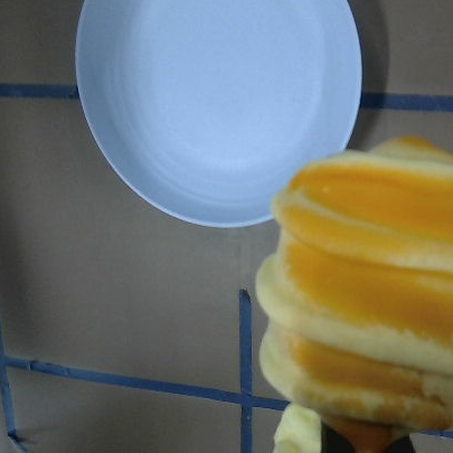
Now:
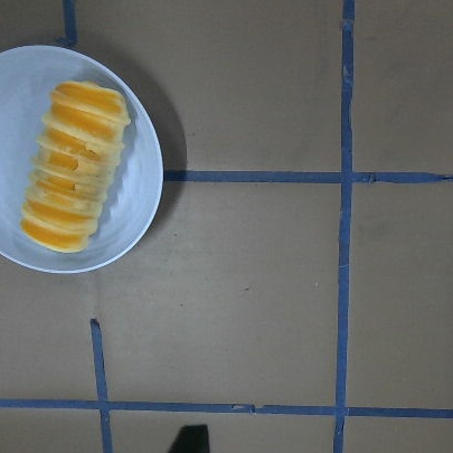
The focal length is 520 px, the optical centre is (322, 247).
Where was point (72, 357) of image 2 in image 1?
[212, 336]
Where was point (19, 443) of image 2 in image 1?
[141, 431]
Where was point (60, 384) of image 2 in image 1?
[195, 367]
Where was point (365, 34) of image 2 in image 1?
out of view
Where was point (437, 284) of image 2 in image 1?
out of view
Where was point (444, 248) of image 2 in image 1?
out of view
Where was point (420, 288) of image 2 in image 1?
out of view
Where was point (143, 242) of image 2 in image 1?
hidden
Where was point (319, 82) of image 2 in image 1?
out of view
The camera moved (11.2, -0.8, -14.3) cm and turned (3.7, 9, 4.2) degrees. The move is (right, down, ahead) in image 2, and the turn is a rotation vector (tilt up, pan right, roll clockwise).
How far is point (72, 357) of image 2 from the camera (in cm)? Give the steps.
In image 1: (212, 336)
Lens distortion: small
With the camera's turn undone = (212, 336) rotated by (-3.7, -9, -4.2) degrees = (129, 388)
Shift in x = 129 - 72 = 57 px
Pixels from centre = 129 - 322 = -193 px
Depth = (focal length * move right - pixels from centre * move ahead) / shift = (520 * 11.2 - (-193) * (-14.3)) / 57 = (5824 - 2759.9) / 57 = 3064.1 / 57 = 53.8 cm
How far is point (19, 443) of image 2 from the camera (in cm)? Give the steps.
In image 1: (141, 431)
Lens distortion: small
With the camera's turn undone = (141, 431) rotated by (-3.7, -9, -4.2) degrees = (54, 502)
Shift in y = 502 - 443 = 59 px
Pixels from centre = 502 - 247 = 255 px
Depth = (focal length * move down - pixels from centre * move ahead) / shift = (520 * (-0.8) - 255 * (-14.3)) / 59 = (-416 - (-3646.5)) / 59 = 3230.5 / 59 = 54.8 cm
